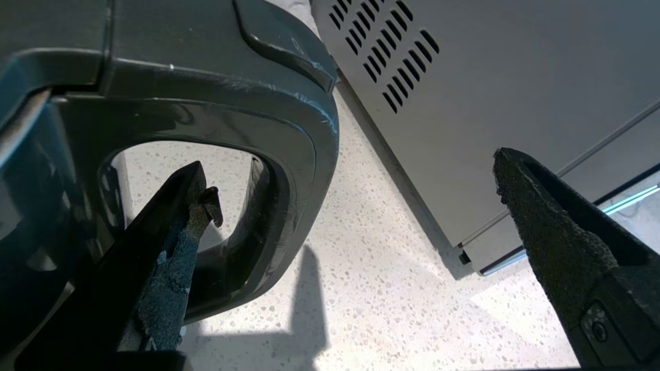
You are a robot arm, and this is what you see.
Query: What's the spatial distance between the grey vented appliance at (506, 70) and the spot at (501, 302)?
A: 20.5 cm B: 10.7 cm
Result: A
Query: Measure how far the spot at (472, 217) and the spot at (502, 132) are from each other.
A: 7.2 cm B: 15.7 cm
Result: A
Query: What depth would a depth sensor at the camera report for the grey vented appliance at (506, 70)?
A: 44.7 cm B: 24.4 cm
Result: B
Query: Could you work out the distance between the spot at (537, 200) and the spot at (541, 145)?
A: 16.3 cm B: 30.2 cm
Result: A
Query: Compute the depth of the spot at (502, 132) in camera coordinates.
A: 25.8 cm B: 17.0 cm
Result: A
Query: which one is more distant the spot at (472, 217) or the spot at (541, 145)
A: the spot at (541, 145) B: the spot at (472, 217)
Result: B
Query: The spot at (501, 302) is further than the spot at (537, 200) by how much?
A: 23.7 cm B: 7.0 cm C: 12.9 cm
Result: A
